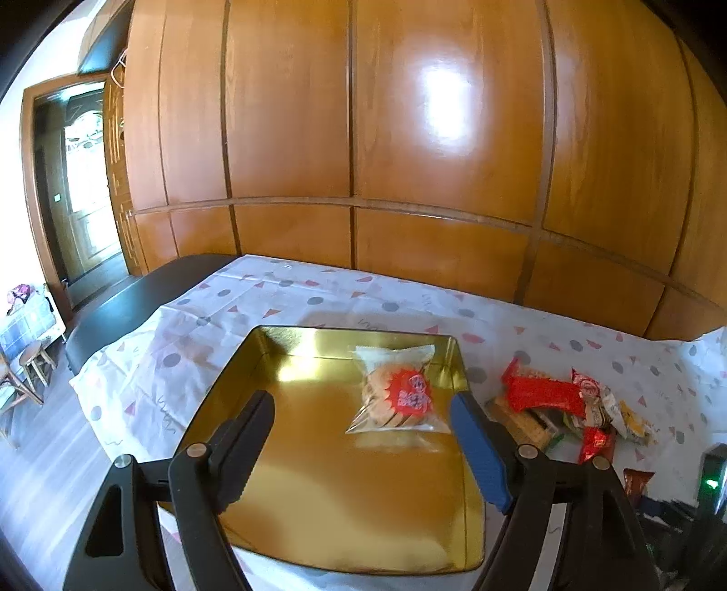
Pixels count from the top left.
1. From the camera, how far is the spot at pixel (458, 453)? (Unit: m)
0.259 m
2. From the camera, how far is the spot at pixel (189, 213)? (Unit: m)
0.778 m
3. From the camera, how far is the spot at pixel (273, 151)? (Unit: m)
0.565 m
